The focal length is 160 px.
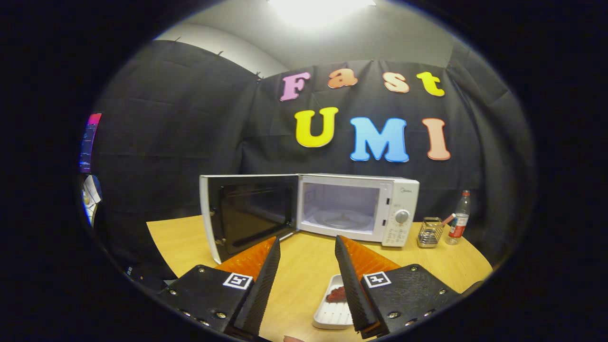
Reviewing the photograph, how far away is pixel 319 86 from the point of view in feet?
3.287

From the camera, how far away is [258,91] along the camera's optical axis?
1208 millimetres

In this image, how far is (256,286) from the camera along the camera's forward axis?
6.2cm

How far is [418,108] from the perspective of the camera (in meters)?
0.703

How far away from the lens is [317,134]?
0.967 meters

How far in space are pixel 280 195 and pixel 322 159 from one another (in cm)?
53.5

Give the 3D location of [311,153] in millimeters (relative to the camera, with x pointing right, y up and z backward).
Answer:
(23, 170, -972)

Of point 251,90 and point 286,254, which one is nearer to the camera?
point 286,254

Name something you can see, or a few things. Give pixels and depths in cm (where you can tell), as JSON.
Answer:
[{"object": "glass turntable", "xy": [340, 219]}, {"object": "white microwave", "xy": [399, 209], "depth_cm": 35.7}, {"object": "small wire holder", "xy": [431, 233]}, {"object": "small white ribbed tray", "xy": [332, 311]}, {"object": "wooden table", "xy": [308, 266], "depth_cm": 31.9}, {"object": "clear bottle", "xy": [460, 223]}]

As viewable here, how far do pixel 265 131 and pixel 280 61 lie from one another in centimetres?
229.4

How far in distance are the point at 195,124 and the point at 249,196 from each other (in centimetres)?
90.7

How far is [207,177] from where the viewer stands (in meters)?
0.240

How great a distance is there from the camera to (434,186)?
639mm

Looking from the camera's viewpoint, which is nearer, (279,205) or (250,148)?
(279,205)

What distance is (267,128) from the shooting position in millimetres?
1119

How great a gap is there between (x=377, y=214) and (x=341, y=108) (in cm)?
82.1

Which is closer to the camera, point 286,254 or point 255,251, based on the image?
point 255,251

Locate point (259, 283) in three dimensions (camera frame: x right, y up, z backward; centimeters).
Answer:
(-2.8, -7.0, -6.6)
